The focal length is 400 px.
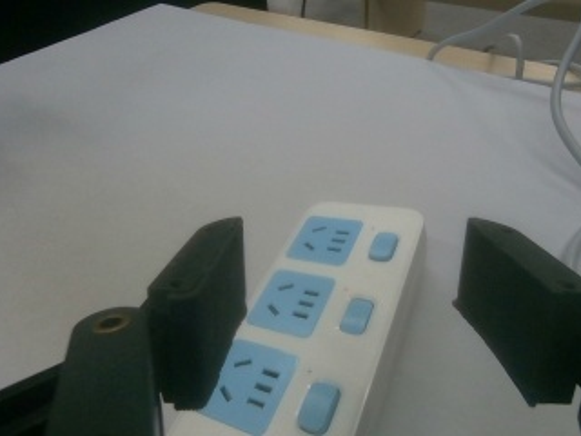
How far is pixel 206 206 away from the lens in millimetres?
292

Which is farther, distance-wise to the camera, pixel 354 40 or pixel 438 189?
pixel 354 40

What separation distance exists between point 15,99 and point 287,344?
1.441 feet

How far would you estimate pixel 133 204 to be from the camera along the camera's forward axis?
30.2cm

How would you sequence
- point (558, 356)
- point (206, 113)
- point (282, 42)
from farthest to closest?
point (282, 42)
point (206, 113)
point (558, 356)

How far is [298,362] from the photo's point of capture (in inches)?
6.39

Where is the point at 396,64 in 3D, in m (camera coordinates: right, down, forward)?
(0.115, -0.166, 0.419)

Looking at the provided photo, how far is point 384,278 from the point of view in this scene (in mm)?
183

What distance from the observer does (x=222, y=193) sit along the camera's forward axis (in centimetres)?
30.0

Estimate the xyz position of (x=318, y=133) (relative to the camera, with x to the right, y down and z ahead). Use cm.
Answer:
(2.5, -7.3, 34.2)

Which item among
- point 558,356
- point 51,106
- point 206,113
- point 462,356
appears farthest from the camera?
point 51,106

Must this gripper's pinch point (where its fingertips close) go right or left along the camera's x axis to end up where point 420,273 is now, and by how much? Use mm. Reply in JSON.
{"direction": "right", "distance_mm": 56}

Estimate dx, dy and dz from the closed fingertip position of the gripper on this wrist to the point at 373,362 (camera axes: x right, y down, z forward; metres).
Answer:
(0.016, 0.051, 0.044)

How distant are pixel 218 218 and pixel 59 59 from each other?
0.38m

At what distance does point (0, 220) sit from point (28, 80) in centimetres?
24.5

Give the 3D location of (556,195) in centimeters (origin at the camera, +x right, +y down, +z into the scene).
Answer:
(18.5, -1.6, 26.0)

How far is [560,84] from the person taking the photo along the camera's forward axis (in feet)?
0.98

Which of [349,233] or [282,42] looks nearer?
[349,233]

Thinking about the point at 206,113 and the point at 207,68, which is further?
the point at 207,68

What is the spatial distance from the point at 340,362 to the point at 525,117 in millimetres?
291

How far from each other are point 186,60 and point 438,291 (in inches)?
15.59

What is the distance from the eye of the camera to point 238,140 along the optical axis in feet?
1.14

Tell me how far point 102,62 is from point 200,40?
12.0 cm

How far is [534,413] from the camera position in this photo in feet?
0.56

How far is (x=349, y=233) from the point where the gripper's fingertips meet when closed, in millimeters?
99

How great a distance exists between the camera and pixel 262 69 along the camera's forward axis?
0.44m

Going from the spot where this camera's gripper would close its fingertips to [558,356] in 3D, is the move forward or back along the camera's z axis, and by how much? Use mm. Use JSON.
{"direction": "back", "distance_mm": 44}
